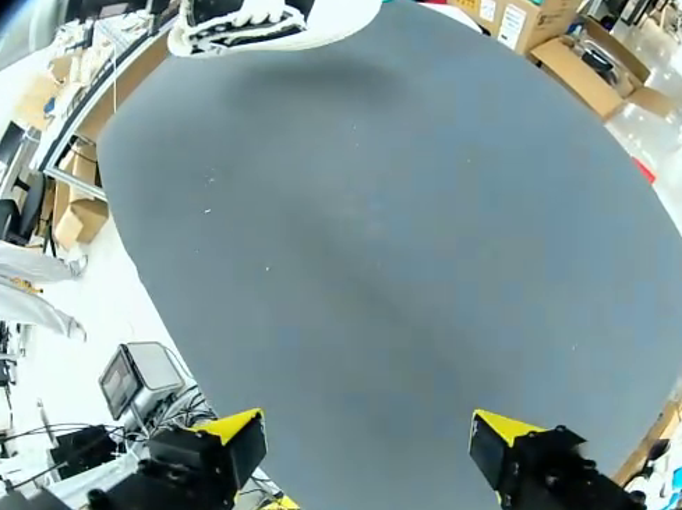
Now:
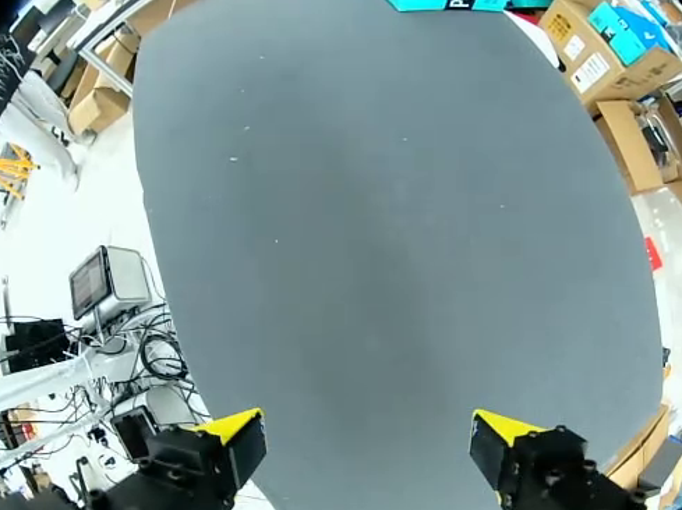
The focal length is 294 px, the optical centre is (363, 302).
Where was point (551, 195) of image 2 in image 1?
[508, 135]
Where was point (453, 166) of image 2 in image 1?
[404, 144]
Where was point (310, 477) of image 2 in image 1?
[368, 496]
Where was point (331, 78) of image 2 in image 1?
[269, 113]
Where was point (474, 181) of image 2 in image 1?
[429, 150]
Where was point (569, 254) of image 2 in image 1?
[549, 182]
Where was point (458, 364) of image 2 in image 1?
[480, 327]
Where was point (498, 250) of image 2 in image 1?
[476, 202]
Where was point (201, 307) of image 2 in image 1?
[214, 354]
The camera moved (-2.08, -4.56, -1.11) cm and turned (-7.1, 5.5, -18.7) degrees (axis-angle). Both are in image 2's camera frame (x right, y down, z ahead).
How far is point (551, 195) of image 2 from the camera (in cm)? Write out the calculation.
Same point in image 1: (508, 135)
Lens distortion: too large to triangulate
Depth by eye ≈ 30.4 cm
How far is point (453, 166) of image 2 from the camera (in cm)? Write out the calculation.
Same point in image 1: (404, 144)
Lens distortion: too large to triangulate
Depth by eye ≈ 30.3 cm
